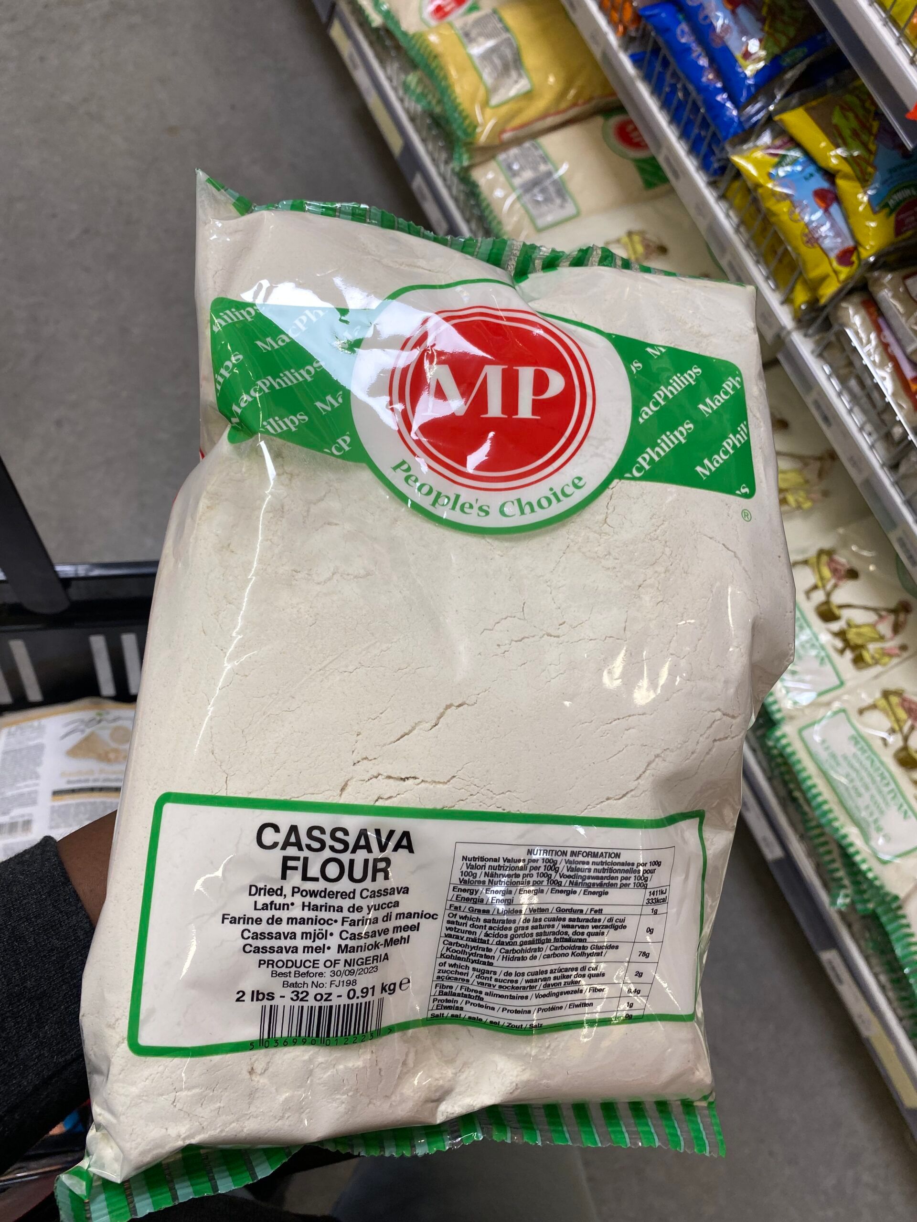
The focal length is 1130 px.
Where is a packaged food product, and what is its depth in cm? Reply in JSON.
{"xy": [593, 195], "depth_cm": 60.3}
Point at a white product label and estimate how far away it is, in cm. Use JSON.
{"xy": [407, 921], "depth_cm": 30.8}
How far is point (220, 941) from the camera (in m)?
0.294
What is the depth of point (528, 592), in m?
0.320
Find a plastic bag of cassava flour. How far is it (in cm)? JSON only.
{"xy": [439, 705], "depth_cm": 31.0}
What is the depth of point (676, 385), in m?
0.338
